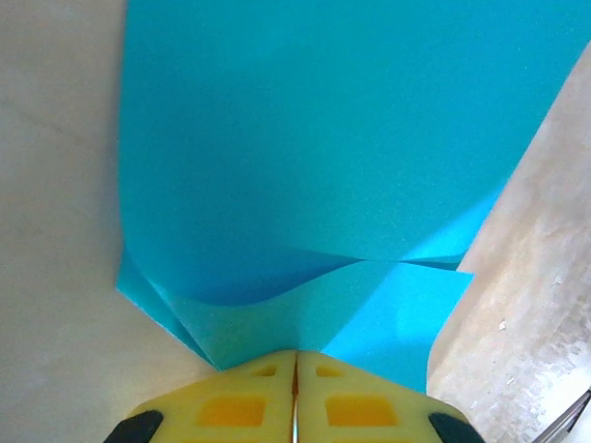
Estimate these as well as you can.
**Is the spot at pixel (541, 198) nearer than 8 cm to the camera or not?**
No

**Is the spot at pixel (78, 66) nearer than 2.4 cm to the camera or not?**
No

**Is the spot at pixel (296, 347) nearer than 7 cm to the camera or not?**
No

**Is the spot at pixel (152, 165) nearer than 10 cm to the camera or not?**
Yes

